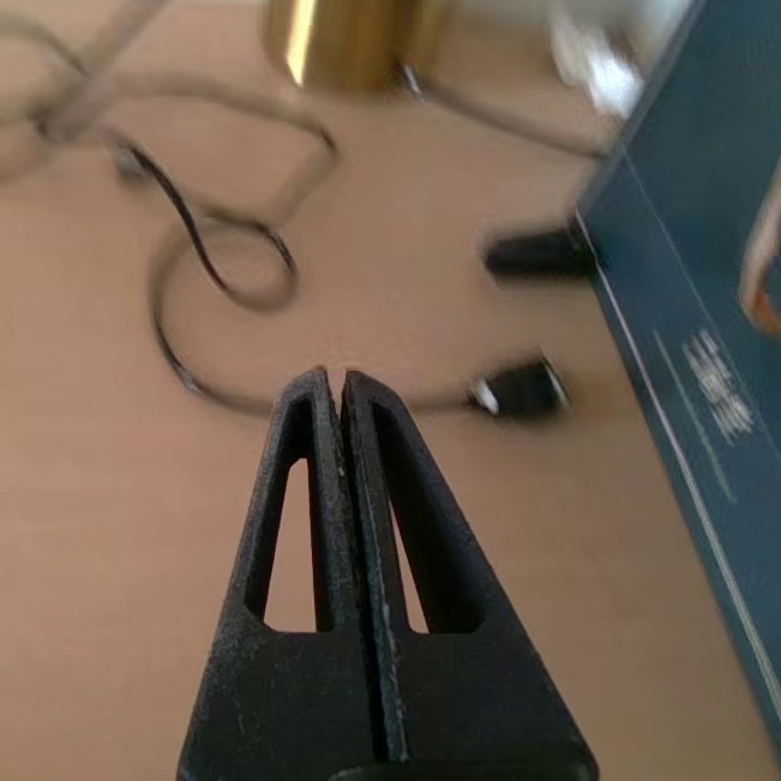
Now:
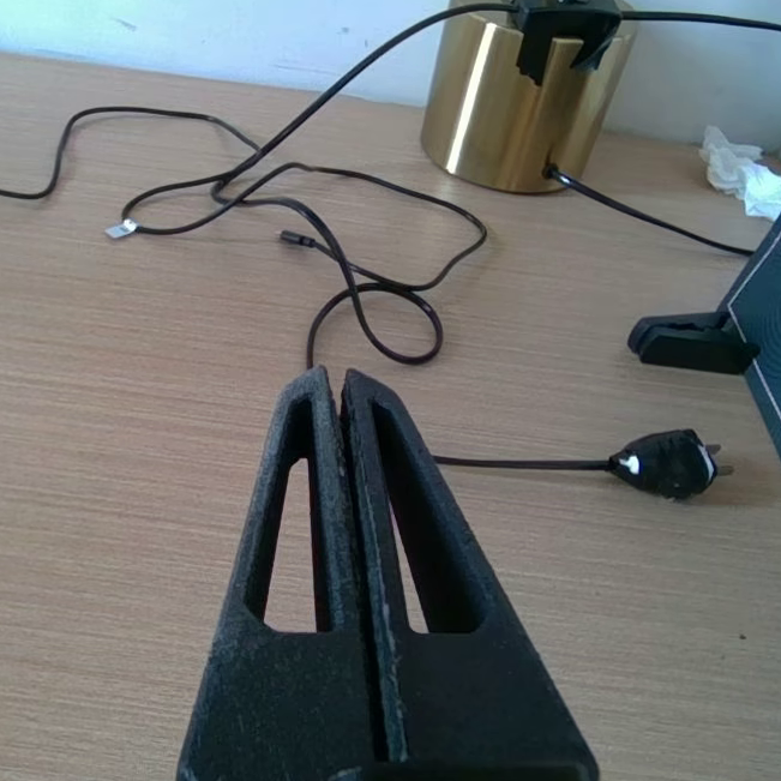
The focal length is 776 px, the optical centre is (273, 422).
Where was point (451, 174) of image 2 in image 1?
[295, 79]
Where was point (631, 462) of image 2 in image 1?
[486, 394]
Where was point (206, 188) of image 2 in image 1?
[27, 119]
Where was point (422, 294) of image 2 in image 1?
[276, 231]
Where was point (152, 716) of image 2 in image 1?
[15, 726]
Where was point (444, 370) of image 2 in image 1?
[299, 307]
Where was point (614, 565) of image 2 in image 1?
[472, 500]
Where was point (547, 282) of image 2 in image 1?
[400, 199]
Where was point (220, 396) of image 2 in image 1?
[61, 361]
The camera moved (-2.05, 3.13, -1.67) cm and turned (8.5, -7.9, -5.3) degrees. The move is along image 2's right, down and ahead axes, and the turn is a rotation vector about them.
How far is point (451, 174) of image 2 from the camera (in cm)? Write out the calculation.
Same point in image 1: (295, 79)
Lens distortion: small
Corrected for the turn = (295, 79) rotated by (-8.5, 7.9, 5.3) degrees = (425, 213)
Parallax in y = 213 - 174 = 39 px
Pixels from centre = 213 - 422 = -209 px
Depth = (focal length · move down - pixels from centre · move ahead) / parallax = (776 · 3.13 - (-209) · (-1.67)) / 39 = (2428.88 - 349.03) / 39 = 2079.85 / 39 = 53.3 cm
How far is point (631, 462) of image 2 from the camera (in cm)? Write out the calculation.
Same point in image 1: (486, 394)
Lens distortion: small
Corrected for the turn = (486, 394) rotated by (-8.5, 7.9, 5.3) degrees = (605, 537)
Parallax in y = 537 - 462 = 75 px
Pixels from centre = 537 - 422 = 115 px
Depth = (focal length · move down - pixels from centre · move ahead) / parallax = (776 · 3.13 - 115 · (-1.67)) / 75 = (2428.88 - (-192.05)) / 75 = 2620.93 / 75 = 34.9 cm
